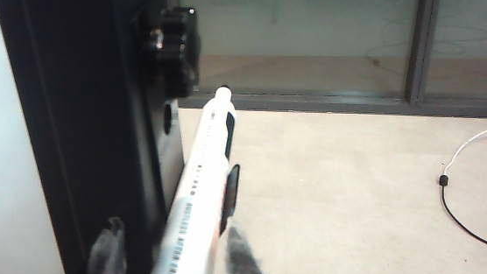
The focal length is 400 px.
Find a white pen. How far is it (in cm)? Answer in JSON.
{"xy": [198, 195], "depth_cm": 11.0}
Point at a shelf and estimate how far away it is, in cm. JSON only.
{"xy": [172, 45], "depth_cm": 9.1}
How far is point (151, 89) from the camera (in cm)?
9.8
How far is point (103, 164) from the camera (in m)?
0.10
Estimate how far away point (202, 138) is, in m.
0.14
